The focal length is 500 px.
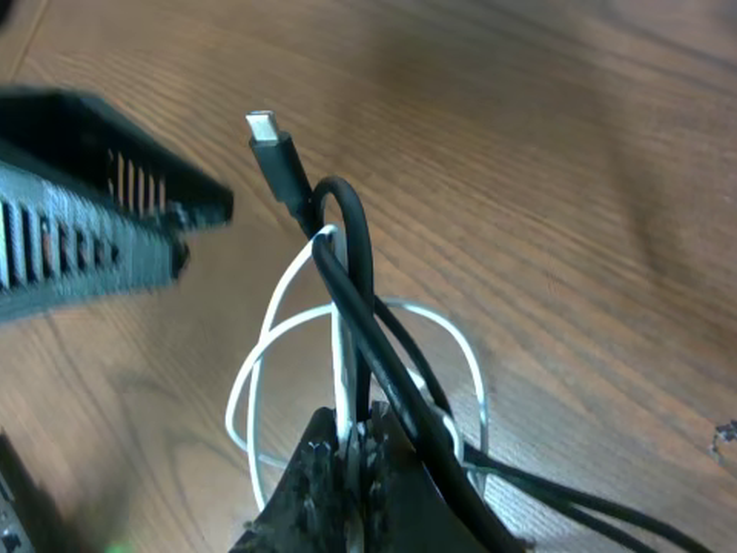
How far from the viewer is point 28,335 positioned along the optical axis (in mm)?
571

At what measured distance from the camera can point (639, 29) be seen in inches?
12.24

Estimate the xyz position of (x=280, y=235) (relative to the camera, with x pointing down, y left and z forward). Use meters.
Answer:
(-0.034, 0.074, 0.415)

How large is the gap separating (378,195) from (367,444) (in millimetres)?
313

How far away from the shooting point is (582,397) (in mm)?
291

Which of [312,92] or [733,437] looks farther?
[312,92]

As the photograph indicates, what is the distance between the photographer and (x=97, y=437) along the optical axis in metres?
0.483

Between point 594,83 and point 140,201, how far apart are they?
0.278 m

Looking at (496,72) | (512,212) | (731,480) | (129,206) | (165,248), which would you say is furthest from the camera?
(496,72)

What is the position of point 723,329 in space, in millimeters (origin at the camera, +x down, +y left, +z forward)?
(28, -185, 266)

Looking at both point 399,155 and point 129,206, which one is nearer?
point 129,206

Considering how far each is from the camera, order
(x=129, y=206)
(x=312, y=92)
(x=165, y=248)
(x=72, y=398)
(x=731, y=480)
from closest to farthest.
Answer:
1. (x=165, y=248)
2. (x=129, y=206)
3. (x=731, y=480)
4. (x=312, y=92)
5. (x=72, y=398)

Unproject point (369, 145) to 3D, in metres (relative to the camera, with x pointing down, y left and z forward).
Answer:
(-0.102, 0.000, 0.389)

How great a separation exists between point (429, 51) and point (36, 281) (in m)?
0.327

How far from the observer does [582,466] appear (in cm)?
28.5

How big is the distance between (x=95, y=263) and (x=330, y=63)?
336mm

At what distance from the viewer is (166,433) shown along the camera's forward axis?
17.27 inches

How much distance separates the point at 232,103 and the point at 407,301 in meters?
0.270

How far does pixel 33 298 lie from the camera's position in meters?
0.139

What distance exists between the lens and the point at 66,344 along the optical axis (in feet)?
1.745

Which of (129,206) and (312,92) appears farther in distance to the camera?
(312,92)

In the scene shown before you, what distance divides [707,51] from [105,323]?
0.546 meters

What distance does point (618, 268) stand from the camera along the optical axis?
29.4cm
